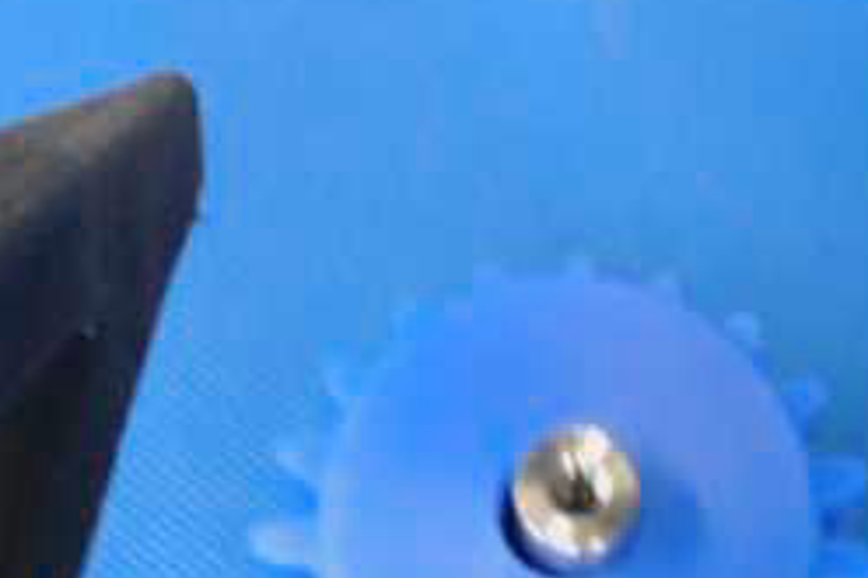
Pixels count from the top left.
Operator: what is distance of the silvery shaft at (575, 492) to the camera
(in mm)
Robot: 213
